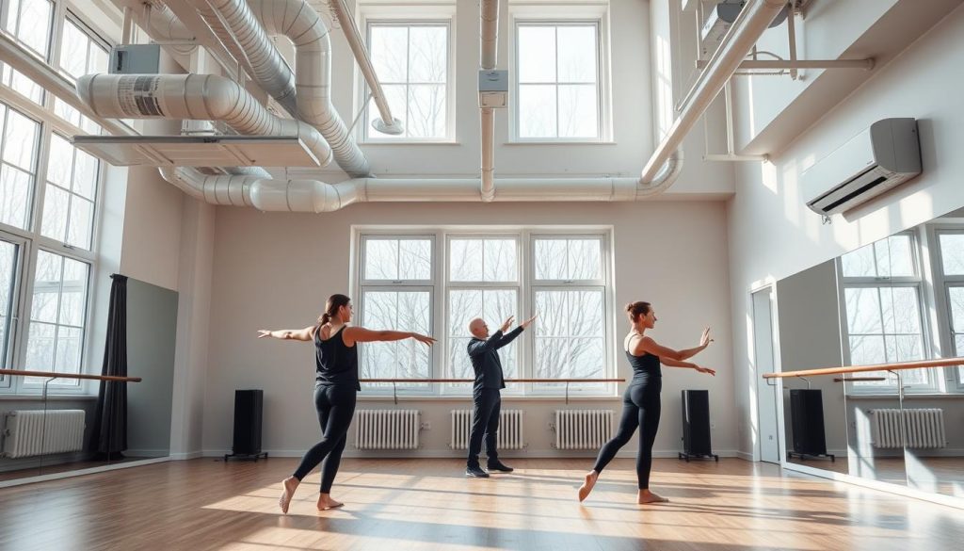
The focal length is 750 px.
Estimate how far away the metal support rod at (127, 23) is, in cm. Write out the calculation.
Endpoints: (129, 7), (126, 44)
True span ≈ 27.4 cm
Span in pixels = √((129 − 126)² + (44 − 7)²) = 37 px
Distance = focal length × true span / span in pixels = 750 × 27.4 / 37 = 555.4 cm
